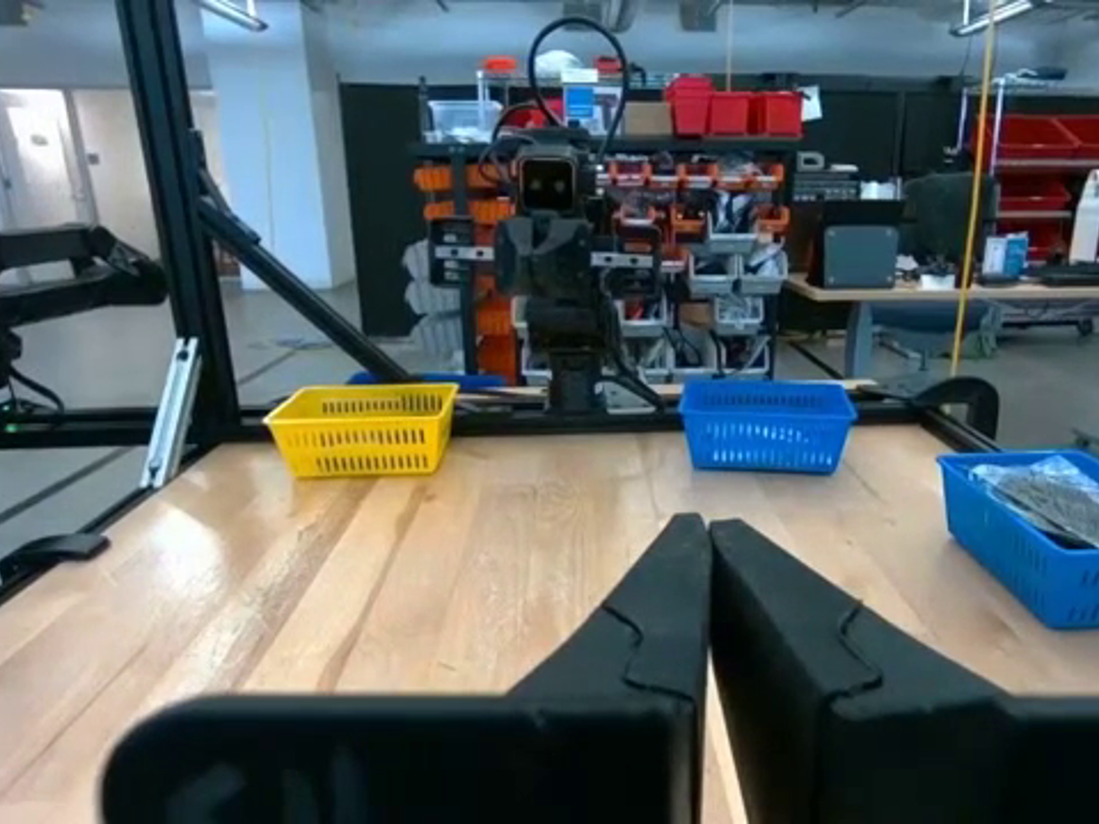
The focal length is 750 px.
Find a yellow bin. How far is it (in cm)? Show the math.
Pixel: (353, 431)
Edges: (273, 433), (450, 428)
Apparent span = √((450 - 273)² + (433 - 428)²) = 177 px
Real span ≈ 14.9 cm
Distance = focal length · real span / apparent span = 750 · 14.9 / 177 = 63.1 cm
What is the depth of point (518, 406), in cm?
79.8
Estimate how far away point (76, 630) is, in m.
0.436
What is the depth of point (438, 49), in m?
4.257
